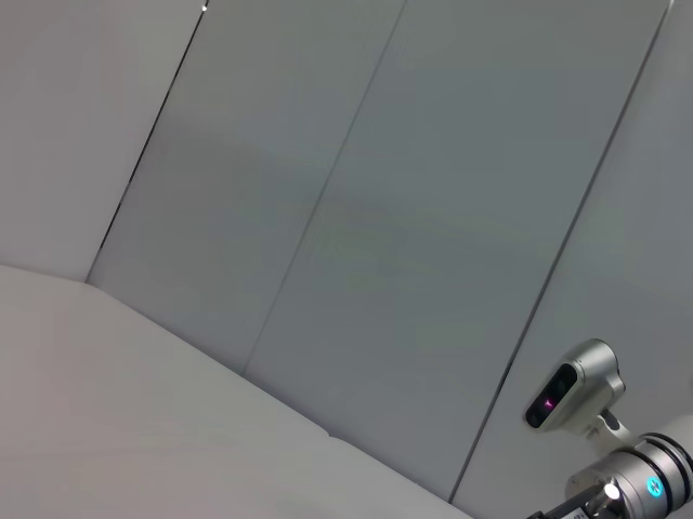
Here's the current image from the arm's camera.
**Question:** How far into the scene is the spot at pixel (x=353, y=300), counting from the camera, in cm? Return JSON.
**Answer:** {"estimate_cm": 98.9}

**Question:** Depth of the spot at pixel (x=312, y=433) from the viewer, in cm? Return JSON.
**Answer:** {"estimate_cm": 91.7}

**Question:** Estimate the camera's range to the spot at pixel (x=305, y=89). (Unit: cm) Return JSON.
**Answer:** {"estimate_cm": 108.8}

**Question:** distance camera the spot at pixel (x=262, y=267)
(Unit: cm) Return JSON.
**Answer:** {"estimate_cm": 107.3}

